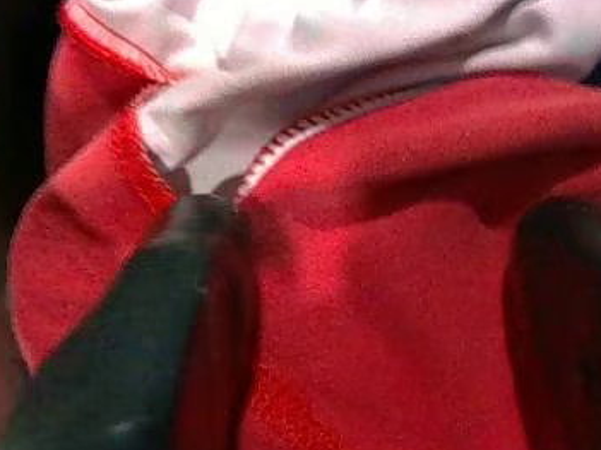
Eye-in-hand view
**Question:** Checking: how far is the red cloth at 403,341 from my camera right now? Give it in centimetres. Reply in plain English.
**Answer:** The depth is 9.9 cm.

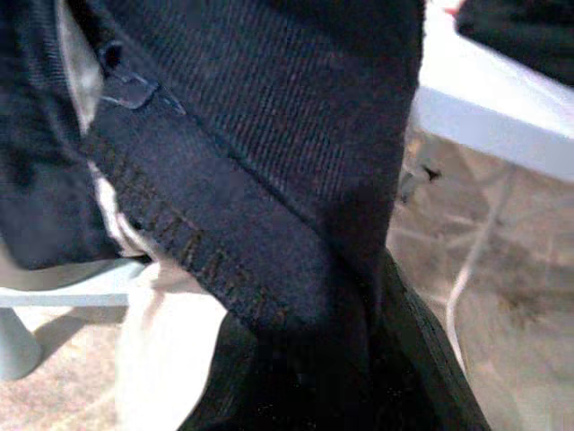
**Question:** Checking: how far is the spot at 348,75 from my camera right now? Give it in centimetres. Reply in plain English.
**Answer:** The depth is 6.1 cm.

